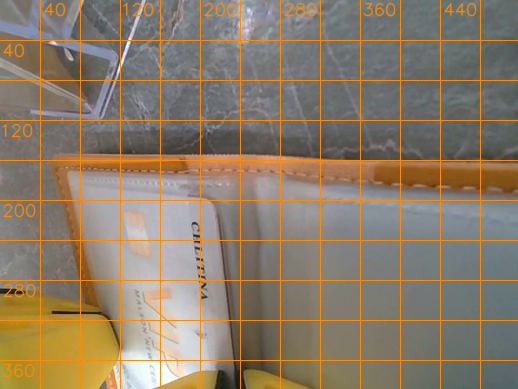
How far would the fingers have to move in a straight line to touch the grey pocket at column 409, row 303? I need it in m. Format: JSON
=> {"value_m": 0.049}
